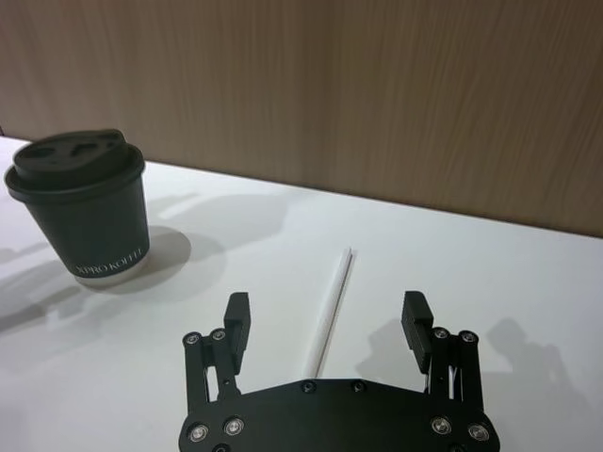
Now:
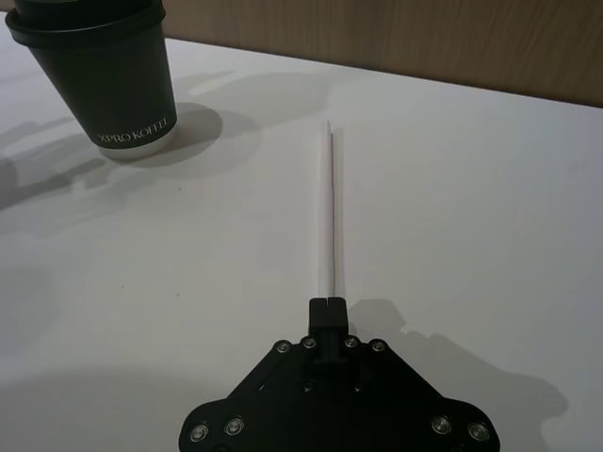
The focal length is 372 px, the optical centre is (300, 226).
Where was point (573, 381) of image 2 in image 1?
out of view
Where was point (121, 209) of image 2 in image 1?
[95, 338]
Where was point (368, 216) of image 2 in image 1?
[324, 334]
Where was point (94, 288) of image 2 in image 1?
[68, 426]
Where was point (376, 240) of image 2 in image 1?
[332, 358]
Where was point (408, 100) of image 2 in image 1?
[354, 219]
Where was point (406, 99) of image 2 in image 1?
[352, 218]
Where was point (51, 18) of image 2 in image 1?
[47, 183]
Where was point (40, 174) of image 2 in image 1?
[14, 305]
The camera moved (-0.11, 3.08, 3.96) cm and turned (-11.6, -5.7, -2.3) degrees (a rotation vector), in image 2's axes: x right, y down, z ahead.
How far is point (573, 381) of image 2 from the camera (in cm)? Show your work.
Same point in image 1: out of view, so can't triangulate
Estimated depth ≈ 17.0 cm
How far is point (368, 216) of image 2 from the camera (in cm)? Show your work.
Same point in image 1: (324, 334)
Lens distortion: small
Without the rotation = (324, 334) rotated by (11.6, 5.7, 2.3) degrees = (357, 258)
Shift in y = 258 - 216 = 42 px
Pixels from centre = 258 - 226 = 32 px
Depth = (focal length × move down - pixels from centre × move ahead) / shift = (372 × 3.08 - 32 × 3.96) / 42 = (1145.76 - 126.72) / 42 = 1019.04 / 42 = 24.3 cm
